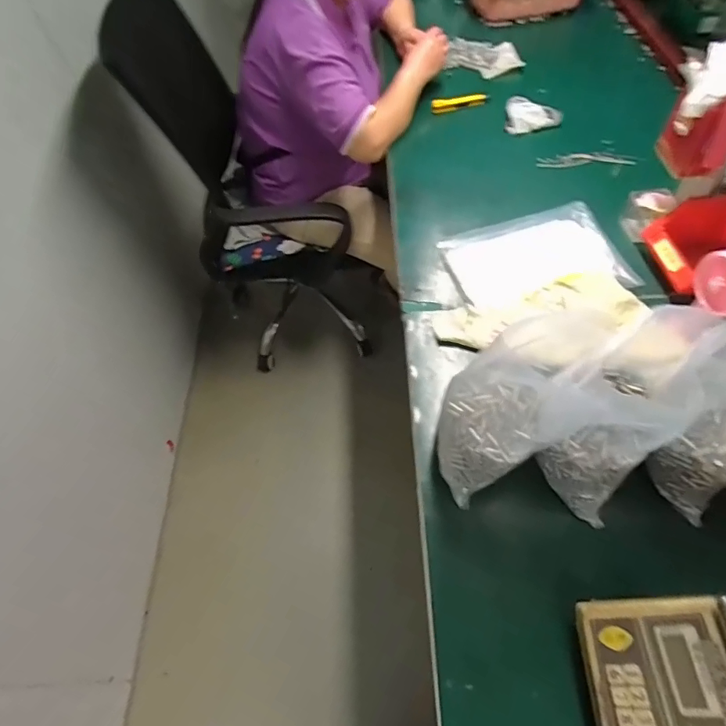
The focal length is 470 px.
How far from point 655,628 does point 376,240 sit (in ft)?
2.90

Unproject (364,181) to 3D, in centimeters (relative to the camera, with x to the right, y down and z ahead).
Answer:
(0.3, -44.4, 116.1)

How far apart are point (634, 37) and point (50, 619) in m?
1.70

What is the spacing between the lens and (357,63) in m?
1.01

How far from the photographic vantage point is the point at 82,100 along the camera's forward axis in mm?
1029

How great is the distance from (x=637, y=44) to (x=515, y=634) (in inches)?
48.90

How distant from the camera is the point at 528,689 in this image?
0.46 meters

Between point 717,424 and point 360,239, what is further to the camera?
point 360,239

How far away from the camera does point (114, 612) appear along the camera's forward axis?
1.14 m

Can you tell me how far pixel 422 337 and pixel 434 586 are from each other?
331mm

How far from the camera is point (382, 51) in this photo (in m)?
1.16

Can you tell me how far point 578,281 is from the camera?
2.247 ft

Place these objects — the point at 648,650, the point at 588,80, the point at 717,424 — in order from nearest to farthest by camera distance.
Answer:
the point at 648,650
the point at 717,424
the point at 588,80

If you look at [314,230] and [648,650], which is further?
[314,230]

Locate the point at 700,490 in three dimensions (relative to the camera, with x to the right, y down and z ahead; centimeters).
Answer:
(35.8, 13.6, 50.1)

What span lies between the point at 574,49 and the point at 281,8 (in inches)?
26.53

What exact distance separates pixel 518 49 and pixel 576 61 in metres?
0.14

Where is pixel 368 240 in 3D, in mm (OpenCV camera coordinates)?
(14, -283, 1095)

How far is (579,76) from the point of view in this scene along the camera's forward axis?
1.03 metres

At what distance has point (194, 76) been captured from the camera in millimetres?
1054

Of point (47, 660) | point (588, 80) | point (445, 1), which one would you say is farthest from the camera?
point (445, 1)

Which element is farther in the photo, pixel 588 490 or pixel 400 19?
pixel 400 19

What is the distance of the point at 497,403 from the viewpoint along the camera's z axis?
517 millimetres
